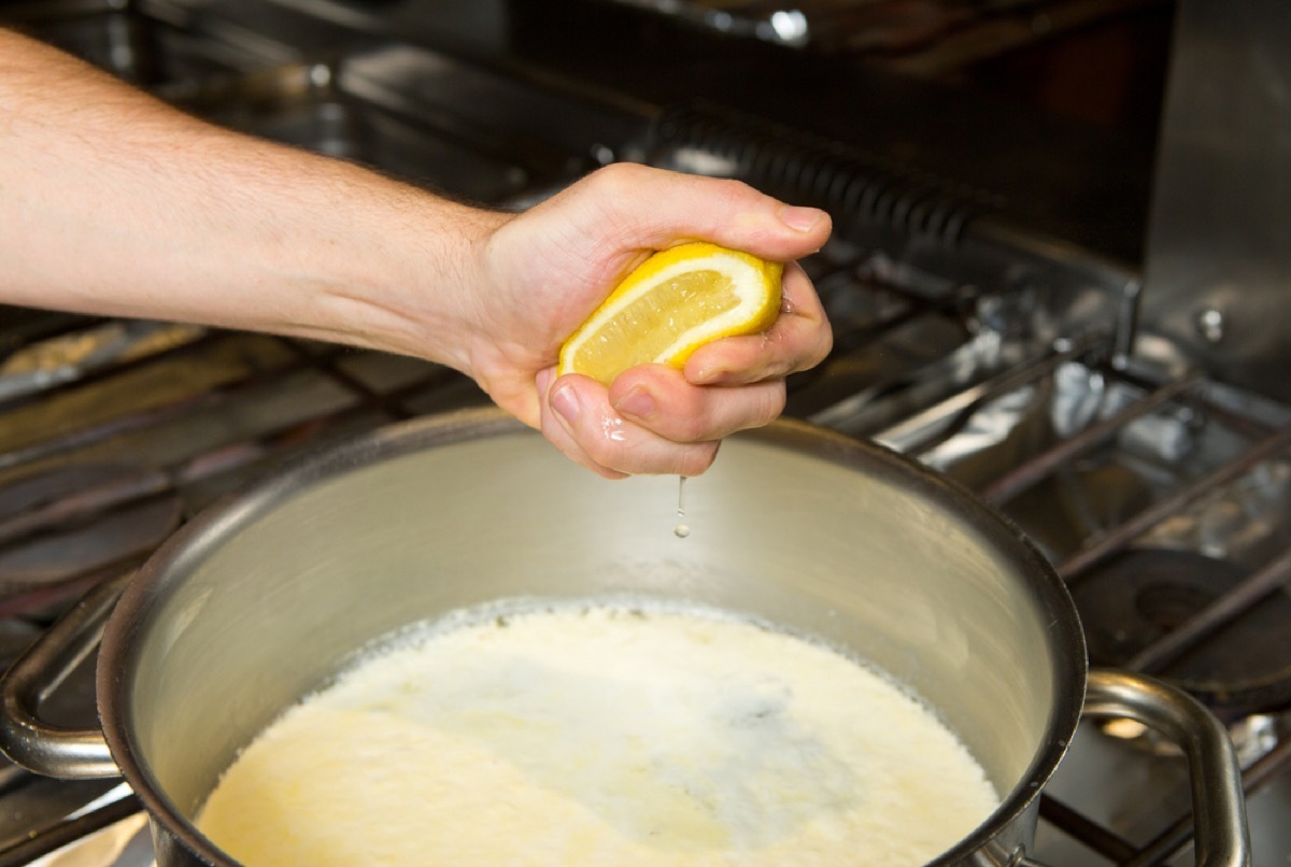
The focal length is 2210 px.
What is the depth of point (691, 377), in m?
0.628
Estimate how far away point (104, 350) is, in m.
0.923
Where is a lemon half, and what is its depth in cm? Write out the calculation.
Position in the image: (676, 310)
Endpoints: (562, 356), (781, 266)
Span in the image = √((781 - 562)² + (356 - 266)²) = 237 px
Real span ≈ 6.8 cm
Distance from the camera = focal length × real span / span in the image = 2210 × 6.8 / 237 = 63.4 cm
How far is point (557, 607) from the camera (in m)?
0.788
